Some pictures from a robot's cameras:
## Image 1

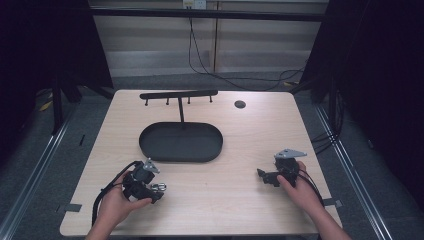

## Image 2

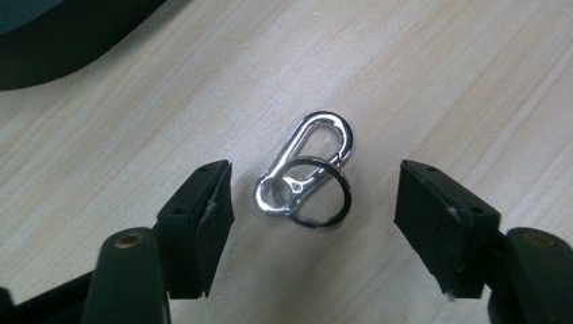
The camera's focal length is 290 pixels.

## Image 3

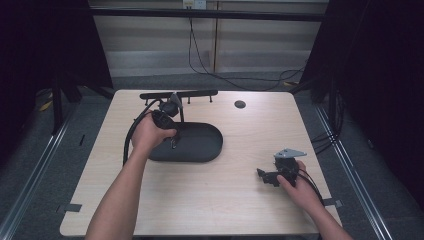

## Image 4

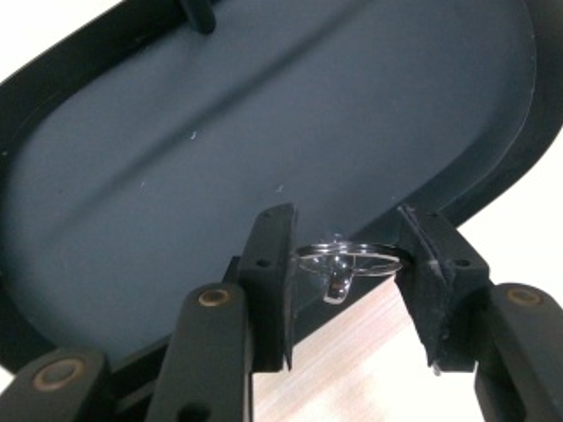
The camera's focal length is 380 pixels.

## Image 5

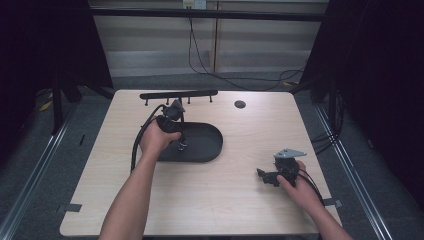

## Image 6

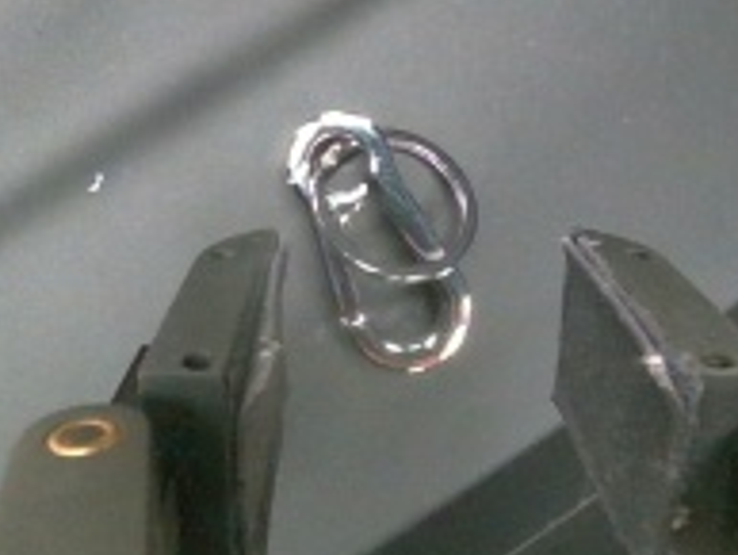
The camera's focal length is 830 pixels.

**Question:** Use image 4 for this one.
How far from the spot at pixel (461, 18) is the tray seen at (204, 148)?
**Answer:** 145 mm

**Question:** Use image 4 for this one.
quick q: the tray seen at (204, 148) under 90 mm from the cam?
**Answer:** No

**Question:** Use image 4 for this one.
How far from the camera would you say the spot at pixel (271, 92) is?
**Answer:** I'd say 185 mm.

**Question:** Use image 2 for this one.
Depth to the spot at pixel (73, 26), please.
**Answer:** Maybe 107 mm.

